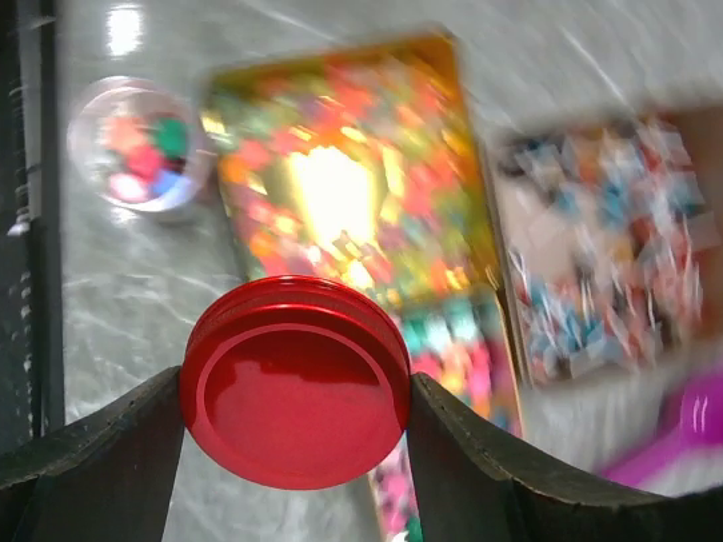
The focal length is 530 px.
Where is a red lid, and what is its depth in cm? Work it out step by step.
Position in the image: (295, 393)
Edge pixels: (180, 383), (408, 383)
Span in the image = 408 - 180 = 228 px
Real span ≈ 6.0 cm
Depth = focal length × real span / span in the image = 530 × 6.0 / 228 = 13.9 cm
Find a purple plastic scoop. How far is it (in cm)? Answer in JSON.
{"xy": [695, 419], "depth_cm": 39.7}
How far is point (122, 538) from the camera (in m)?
0.101
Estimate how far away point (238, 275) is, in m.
0.385
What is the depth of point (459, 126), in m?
0.362
